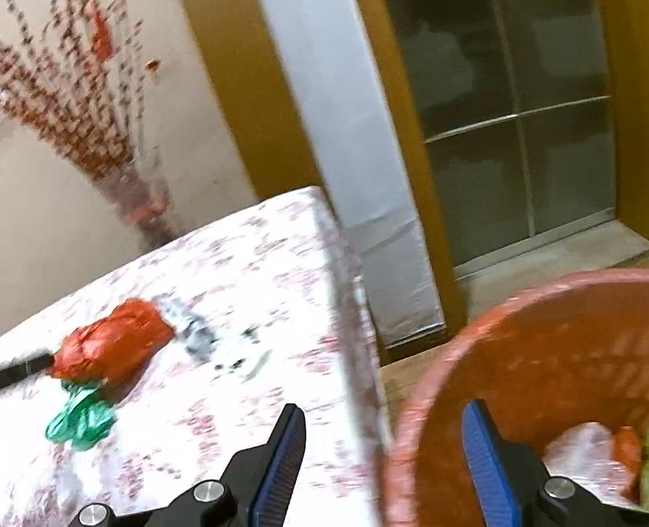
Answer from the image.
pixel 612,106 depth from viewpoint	123 centimetres
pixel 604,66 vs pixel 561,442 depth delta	89 centimetres
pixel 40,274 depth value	100 centimetres
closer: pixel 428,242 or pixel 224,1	pixel 224,1
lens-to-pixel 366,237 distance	108 centimetres
